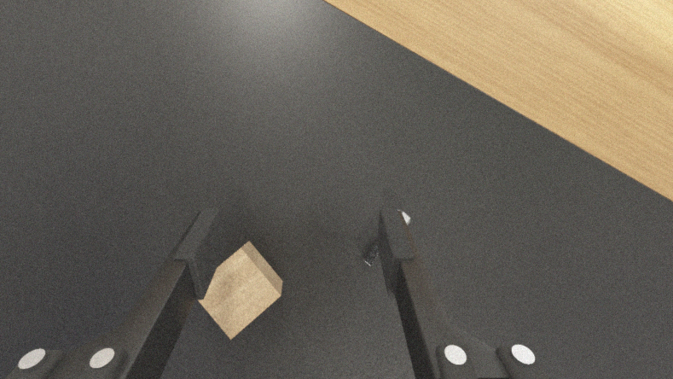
How far away is the cube @ (241, 290) from the hand's fingertips? (in cm) Number only.
4.7

Could you estimate how far the spot at pixel (511, 146) is from the fingertips of the gripper? (in cm) Number only.
15.1

How far laterally do the gripper fingers have to travel to be aligned with the spot at pixel (598, 290)? (in cm) Number only. Use signs: + is right.
+18.0

remaining TCP advance to the spot at pixel (598, 290)? (in cm) Number only.
3.8

